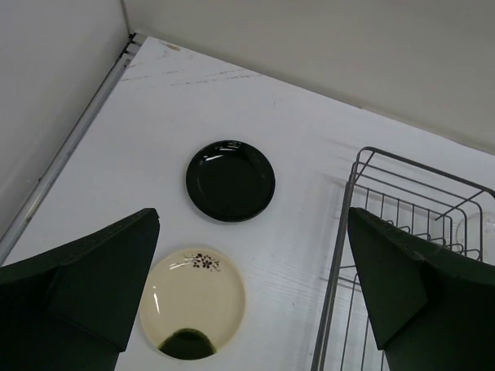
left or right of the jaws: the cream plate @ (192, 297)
left
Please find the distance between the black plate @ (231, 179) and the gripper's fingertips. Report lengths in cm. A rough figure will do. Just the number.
41
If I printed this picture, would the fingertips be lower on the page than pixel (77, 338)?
no
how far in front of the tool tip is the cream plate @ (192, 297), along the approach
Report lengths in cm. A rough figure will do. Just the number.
8
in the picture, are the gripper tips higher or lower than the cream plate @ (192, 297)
higher
